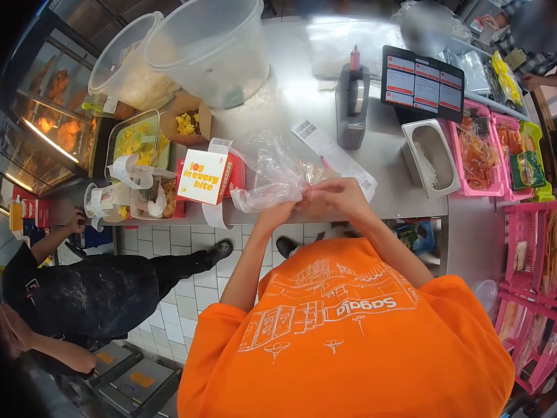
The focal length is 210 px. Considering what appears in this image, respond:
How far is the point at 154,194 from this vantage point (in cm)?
49.8

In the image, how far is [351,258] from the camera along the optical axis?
0.362m

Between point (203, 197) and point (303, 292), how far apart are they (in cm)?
27.9

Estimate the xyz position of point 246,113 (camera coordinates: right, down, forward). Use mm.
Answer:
(-93, -262, 544)

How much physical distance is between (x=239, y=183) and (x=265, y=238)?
170mm

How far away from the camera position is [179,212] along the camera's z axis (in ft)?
1.740

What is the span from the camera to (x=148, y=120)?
1.847 ft

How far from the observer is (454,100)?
361 mm

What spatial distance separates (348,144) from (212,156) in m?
0.314

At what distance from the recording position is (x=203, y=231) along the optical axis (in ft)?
4.643

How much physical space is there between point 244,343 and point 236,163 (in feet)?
1.223

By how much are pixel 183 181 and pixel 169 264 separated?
0.864 metres

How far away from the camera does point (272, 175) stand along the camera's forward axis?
37.8 cm

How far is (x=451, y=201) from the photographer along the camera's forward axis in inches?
17.18

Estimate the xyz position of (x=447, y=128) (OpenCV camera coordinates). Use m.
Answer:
(0.486, -0.241, 0.445)

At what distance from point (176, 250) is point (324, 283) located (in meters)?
1.406

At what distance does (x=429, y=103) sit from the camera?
391 millimetres

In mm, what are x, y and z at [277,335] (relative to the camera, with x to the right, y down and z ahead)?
(-4, 142, 212)
